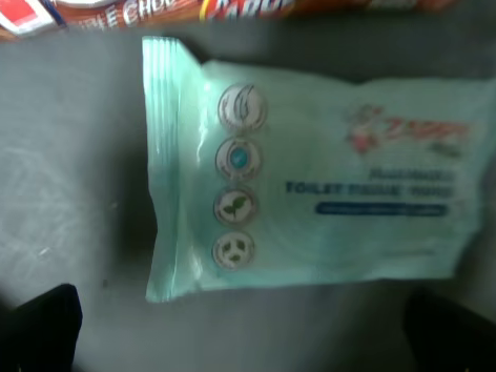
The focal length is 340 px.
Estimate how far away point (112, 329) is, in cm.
12.9
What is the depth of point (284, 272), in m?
0.118
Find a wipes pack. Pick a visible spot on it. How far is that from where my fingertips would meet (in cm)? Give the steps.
Where the fingertips would meet: pixel (236, 304), depth ≈ 9.5 cm
Wipes pack: pixel (315, 170), depth ≈ 10.9 cm
Forward = object depth - fingertip depth = 10.9 - 9.5 = 1.4 cm
Right of the fingertips ≈ 2.5 cm
Down from the fingertips ≈ -3.8 cm
Straight-line distance = √(forward² + right² + down²) = √(1.4² + 2.5² + (-3.8)²) = 4.8 cm
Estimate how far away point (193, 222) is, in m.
0.109
